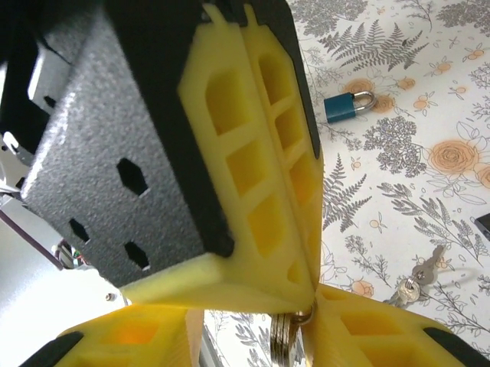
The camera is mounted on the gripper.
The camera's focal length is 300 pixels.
If the camera's far clipping plane were pulled steadily inward, which of the small blue padlock at (339, 106) or the key at (423, 271) would get clipped first?
=> the small blue padlock
If I put my fingers on the left side of the key at (423, 271), from the camera's view, are they between the key at (423, 271) and the small blue padlock at (339, 106)?
=> yes
With fake shallow focus locked on the nearest part of the scene, which of the small blue padlock at (339, 106) or the key at (423, 271) would look crisper?
=> the key
Would turning the camera to the right make the small blue padlock at (339, 106) drift toward the edge of the frame?
=> no
Would the key at (423, 271) survive a crop that discards everything to the right of the gripper?
=> no
